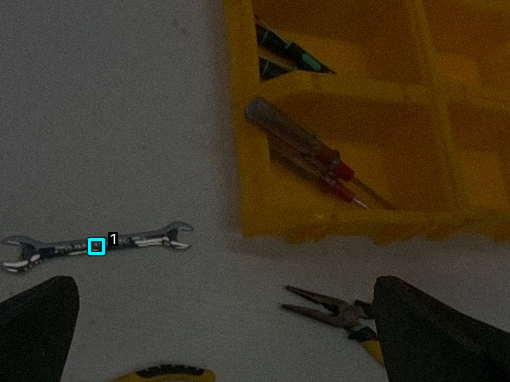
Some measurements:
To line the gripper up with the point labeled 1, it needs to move one hundred nine millimetres to the left.
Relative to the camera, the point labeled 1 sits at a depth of three hundred eighty-six millimetres.
